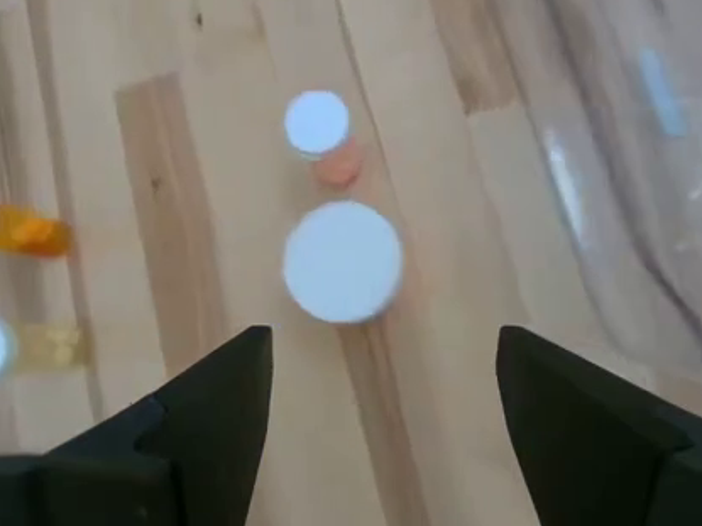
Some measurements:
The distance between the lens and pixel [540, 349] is 0.09 m.
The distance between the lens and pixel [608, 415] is 0.07 m.
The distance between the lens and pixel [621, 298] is 0.26 m.
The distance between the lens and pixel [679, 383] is 0.25 m.
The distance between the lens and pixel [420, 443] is 0.26 m.
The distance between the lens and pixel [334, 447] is 0.26 m.
